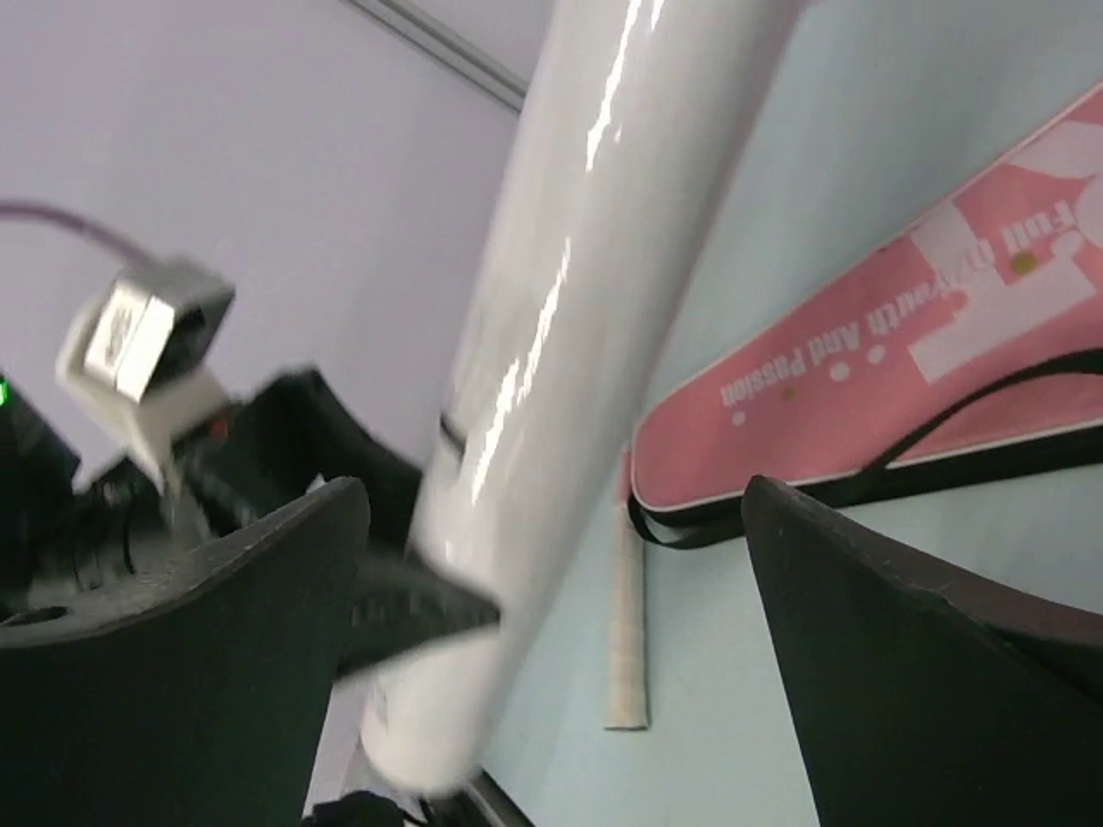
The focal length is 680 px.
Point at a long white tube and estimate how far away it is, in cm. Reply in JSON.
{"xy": [648, 87], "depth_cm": 17.5}
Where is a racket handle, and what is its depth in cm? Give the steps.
Pixel: (626, 624)
Edge pixels: (627, 730), (635, 530)
Size in the image = √((635 − 627)² + (730 − 530)²) = 200 px
Actual size ≈ 13.9 cm
Depth = focal length × actual size / size in the image = 680 × 13.9 / 200 = 47.3 cm
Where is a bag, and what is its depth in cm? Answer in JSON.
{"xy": [940, 369], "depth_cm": 35.3}
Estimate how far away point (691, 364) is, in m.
0.542
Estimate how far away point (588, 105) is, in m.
0.181
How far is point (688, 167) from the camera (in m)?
0.186
